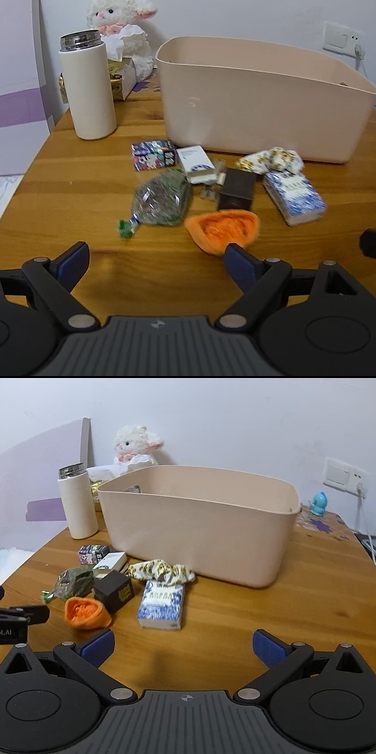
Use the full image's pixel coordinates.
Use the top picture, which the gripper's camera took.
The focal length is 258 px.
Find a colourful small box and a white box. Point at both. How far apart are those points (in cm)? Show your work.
Colourful small box: pixel (154, 154), depth ≈ 29.0 cm
White box: pixel (195, 162), depth ≈ 26.9 cm
Offset in the image plane ≈ 4.5 cm
Depth offset = 29.0 - 26.9 = 2.1 cm
Total distance = √(offset in the image plane² + depth offset²) = √(4.5² + 2.1²) = 5.0 cm
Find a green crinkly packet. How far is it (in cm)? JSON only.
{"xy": [162, 197], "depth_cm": 23.8}
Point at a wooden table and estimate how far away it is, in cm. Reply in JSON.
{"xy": [102, 173], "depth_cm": 29.9}
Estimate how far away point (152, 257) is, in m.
0.213
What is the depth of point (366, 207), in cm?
23.1
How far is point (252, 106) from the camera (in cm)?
25.2
